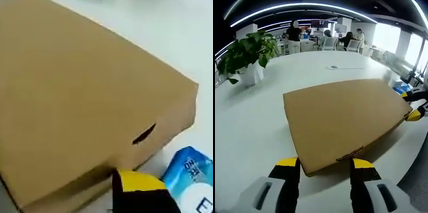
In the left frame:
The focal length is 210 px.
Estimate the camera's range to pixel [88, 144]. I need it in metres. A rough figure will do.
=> 0.11 metres
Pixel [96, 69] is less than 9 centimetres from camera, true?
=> nope
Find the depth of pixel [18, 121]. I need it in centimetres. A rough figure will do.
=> 11 centimetres
